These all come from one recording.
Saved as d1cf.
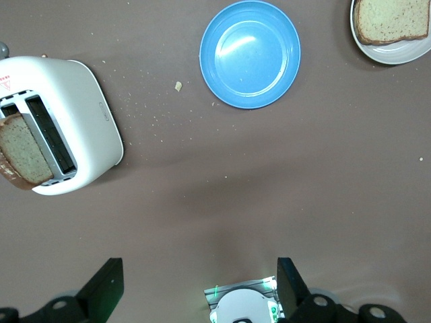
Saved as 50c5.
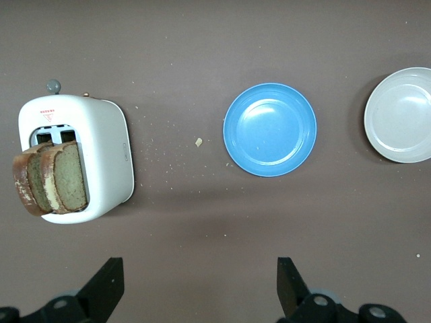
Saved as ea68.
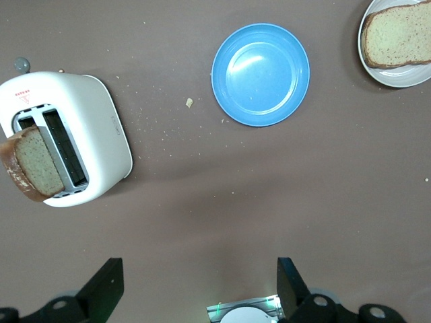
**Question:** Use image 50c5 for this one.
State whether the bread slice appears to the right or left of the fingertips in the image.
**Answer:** left

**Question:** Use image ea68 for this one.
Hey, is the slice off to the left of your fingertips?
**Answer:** yes

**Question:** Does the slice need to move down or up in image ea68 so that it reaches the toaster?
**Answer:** up

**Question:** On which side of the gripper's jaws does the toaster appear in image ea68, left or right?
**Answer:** left

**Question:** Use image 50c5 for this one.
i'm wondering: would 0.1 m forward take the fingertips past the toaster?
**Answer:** no

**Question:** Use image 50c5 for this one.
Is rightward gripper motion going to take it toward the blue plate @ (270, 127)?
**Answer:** yes

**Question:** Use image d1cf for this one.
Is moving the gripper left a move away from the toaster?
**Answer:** no

